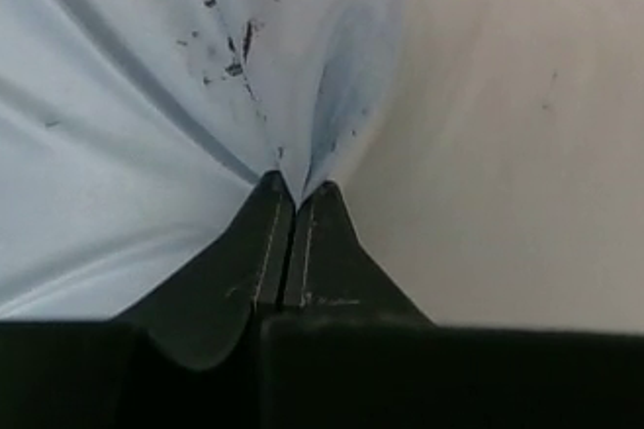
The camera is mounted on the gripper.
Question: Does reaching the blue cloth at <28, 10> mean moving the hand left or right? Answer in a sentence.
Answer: The side of the gripper that the blue cloth at <28, 10> is on is the left.

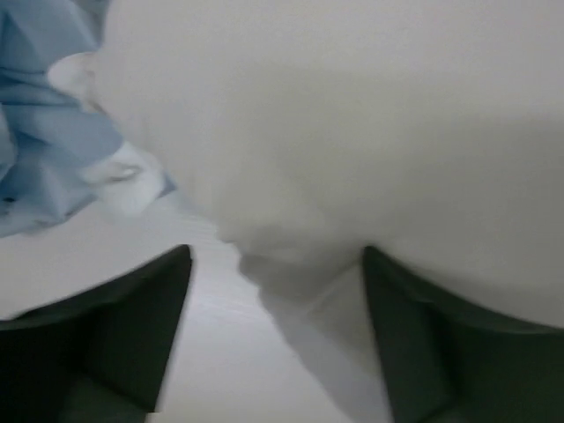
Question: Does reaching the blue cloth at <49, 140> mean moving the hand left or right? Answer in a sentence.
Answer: The side of the gripper that the blue cloth at <49, 140> is on is the left.

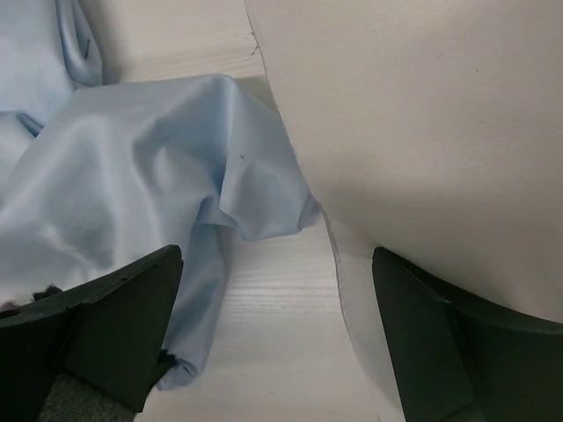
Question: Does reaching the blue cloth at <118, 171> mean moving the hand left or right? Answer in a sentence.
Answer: The side of the gripper that the blue cloth at <118, 171> is on is the left.

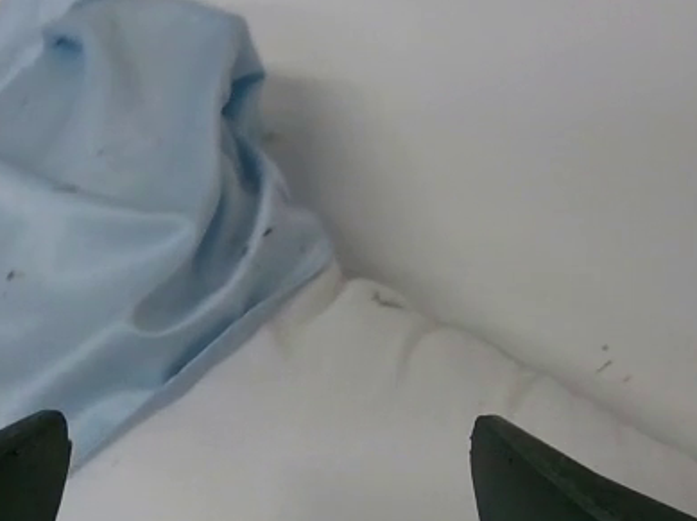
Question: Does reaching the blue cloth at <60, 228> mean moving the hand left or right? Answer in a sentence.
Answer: The side of the gripper that the blue cloth at <60, 228> is on is the left.

